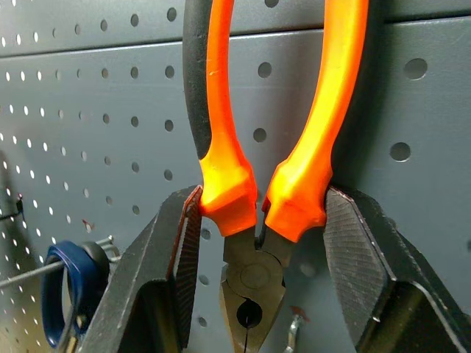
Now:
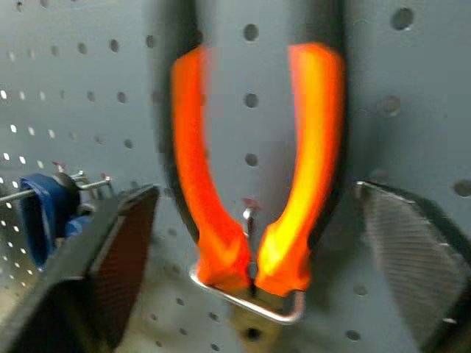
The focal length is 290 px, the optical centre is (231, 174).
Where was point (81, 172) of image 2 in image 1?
[110, 237]
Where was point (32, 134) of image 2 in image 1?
[66, 186]
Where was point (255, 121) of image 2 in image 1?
hidden
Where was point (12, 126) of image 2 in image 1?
[46, 175]
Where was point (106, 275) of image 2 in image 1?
on the gripper
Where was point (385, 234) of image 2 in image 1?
on the gripper
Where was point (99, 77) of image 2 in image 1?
[145, 146]
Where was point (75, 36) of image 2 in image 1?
[126, 104]
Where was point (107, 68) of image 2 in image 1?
[154, 138]
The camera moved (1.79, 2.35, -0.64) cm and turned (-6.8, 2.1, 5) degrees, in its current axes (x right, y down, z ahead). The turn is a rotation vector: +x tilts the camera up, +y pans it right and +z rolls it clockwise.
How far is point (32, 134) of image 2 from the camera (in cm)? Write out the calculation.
In image 1: (66, 186)
Lens distortion: small
Without the rotation = (66, 186) rotated by (6.8, -2.1, -5) degrees = (52, 167)
Shift in y = 167 - 134 = 33 px
Pixels from centre = 167 - 174 = -7 px
Depth = (focal length · move down - pixels from centre · move ahead) / shift = (290 · 2.35 - (-7) · (-0.64)) / 33 = (681.5 - 4.48) / 33 = 677.02 / 33 = 20.5 cm
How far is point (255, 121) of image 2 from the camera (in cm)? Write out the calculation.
In image 1: hidden, so can't triangulate
Depth ≈ 12.1 cm
